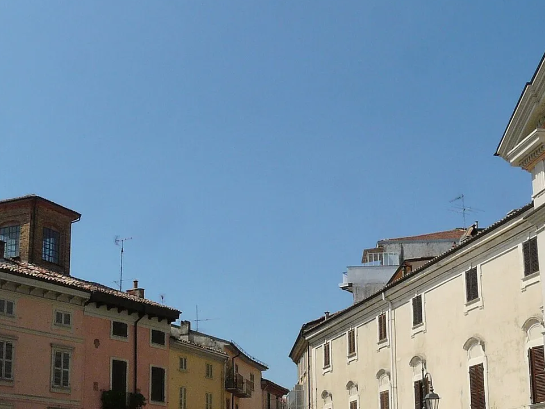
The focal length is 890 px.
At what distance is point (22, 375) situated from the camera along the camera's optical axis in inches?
1473

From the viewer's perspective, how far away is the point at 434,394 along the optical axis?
905 inches

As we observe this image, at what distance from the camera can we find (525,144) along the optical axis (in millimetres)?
25270

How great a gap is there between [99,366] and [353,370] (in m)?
12.0

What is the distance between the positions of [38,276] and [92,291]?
3.24 m

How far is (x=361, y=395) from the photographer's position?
3748 centimetres

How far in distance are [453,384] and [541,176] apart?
8775mm

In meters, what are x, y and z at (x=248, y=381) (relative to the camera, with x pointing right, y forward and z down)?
(-1.65, 61.62, 12.38)

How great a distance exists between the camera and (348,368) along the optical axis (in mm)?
39288

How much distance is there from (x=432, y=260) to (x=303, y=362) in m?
17.9

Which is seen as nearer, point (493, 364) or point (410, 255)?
point (493, 364)

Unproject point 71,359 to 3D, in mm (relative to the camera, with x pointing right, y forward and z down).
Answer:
(-9106, 39929, 7027)

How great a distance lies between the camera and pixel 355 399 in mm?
38239

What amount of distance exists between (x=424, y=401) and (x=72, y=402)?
2064 cm

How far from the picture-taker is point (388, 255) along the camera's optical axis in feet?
166

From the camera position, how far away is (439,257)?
104 ft

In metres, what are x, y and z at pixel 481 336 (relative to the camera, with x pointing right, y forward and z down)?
(6.83, 28.82, 4.31)

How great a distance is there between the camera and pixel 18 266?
4133 cm

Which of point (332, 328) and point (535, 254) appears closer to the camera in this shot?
point (535, 254)

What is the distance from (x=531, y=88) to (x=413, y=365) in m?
12.3
